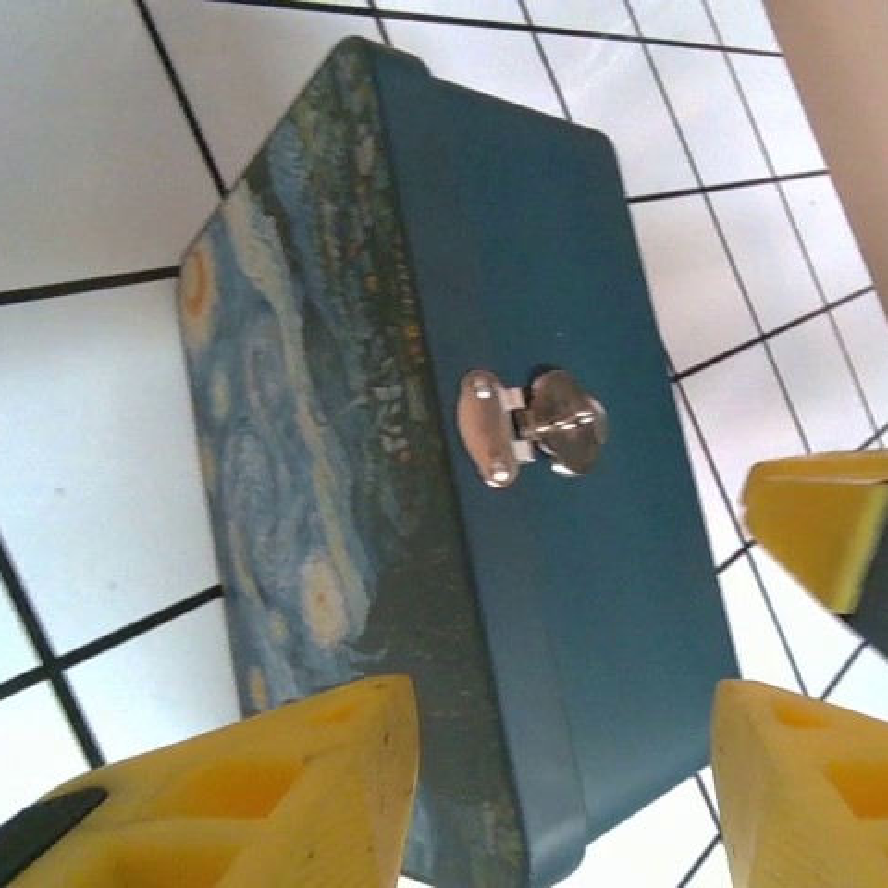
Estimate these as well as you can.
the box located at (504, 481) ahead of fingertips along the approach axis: 5.3 centimeters.
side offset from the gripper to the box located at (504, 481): Left: 1.1 centimeters.
